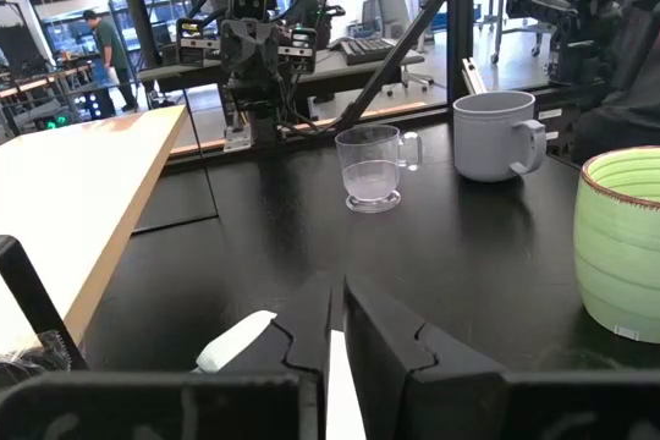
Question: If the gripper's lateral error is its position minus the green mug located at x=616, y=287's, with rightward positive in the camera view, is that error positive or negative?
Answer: negative

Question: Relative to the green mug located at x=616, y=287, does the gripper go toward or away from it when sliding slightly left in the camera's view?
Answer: away from

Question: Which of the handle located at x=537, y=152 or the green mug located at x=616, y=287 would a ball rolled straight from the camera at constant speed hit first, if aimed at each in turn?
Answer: the green mug

